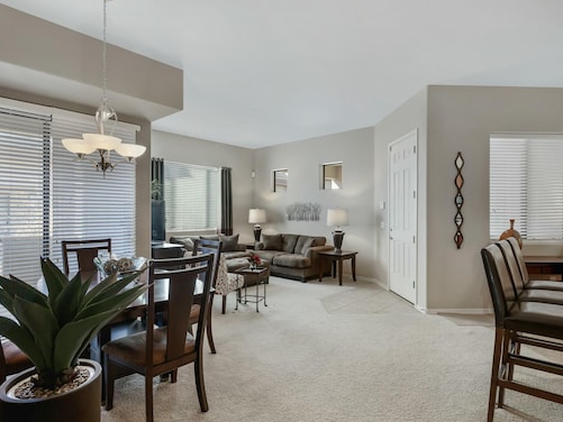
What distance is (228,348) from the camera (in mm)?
3142

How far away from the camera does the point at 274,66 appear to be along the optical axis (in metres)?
3.64

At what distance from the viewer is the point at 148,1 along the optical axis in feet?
8.14

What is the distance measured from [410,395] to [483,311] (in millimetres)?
2419

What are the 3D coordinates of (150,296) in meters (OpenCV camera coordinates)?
(-0.74, 0.48, 1.89)

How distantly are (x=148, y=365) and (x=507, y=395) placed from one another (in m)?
2.40

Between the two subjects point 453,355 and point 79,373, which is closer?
point 79,373

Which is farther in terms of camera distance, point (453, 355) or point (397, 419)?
point (453, 355)

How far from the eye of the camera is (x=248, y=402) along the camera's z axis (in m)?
2.26

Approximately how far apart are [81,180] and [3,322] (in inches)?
119

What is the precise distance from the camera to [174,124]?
5.91m

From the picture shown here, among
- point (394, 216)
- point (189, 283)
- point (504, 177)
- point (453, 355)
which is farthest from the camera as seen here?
point (394, 216)

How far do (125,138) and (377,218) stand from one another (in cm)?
424

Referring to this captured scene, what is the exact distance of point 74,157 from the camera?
139 inches

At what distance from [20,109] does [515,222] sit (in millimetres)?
5690

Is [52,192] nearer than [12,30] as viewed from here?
No

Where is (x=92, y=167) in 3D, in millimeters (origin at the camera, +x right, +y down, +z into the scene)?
(-2097, -480, 3715)

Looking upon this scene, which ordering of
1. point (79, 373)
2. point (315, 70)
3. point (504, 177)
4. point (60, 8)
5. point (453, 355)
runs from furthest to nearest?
point (504, 177)
point (315, 70)
point (453, 355)
point (60, 8)
point (79, 373)

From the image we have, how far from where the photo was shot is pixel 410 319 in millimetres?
4064

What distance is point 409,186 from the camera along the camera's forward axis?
4.76 metres

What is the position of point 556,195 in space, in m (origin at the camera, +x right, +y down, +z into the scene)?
(3.42, -0.19, 4.40)

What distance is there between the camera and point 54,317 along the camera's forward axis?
1054 mm

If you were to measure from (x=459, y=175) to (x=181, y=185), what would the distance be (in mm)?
4928
